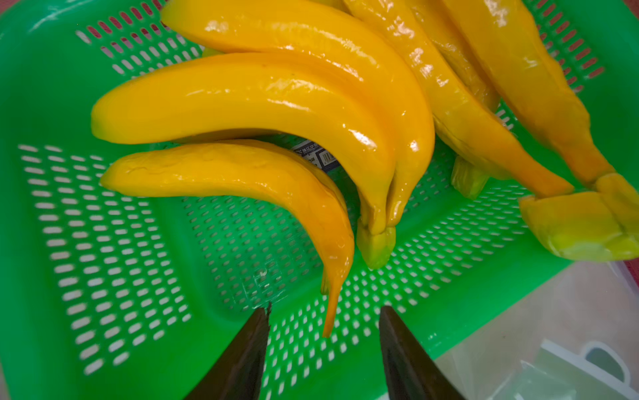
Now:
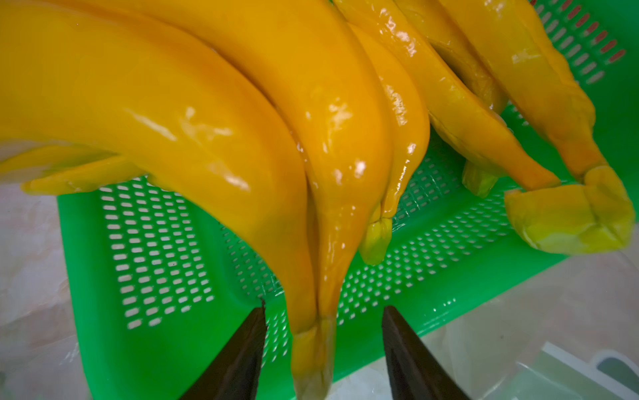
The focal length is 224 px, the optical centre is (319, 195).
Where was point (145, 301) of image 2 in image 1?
[106, 334]
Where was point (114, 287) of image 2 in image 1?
[62, 321]
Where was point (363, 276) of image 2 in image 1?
[363, 282]
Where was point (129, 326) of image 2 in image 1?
[87, 371]
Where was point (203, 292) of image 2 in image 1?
[178, 311]
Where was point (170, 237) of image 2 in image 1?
[133, 249]
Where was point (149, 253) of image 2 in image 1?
[108, 271]
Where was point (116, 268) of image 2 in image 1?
[64, 296]
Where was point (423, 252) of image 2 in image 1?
[425, 256]
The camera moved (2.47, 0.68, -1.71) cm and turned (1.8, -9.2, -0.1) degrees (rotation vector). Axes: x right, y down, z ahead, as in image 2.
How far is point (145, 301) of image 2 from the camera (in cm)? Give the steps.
Same point in image 1: (106, 334)
Lens distortion: small, but non-square pixels can throw off triangulation
Depth ≈ 15.8 cm
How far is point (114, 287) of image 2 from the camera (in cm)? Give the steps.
Same point in image 1: (62, 321)
Lens distortion: small, but non-square pixels can throw off triangulation
Depth ≈ 14.8 cm
